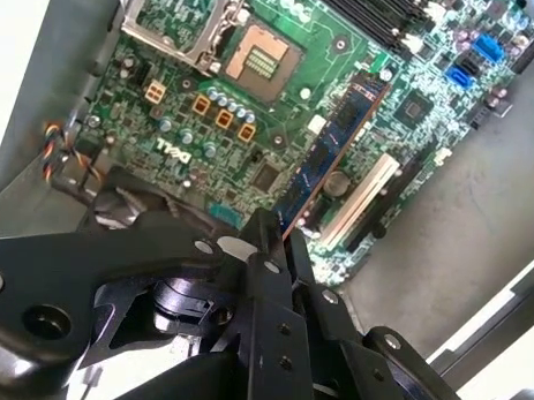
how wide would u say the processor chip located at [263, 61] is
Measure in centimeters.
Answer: Around 4.0 cm
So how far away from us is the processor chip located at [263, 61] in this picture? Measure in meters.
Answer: Around 0.303 m
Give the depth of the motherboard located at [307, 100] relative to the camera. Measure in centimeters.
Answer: Around 31.9 cm
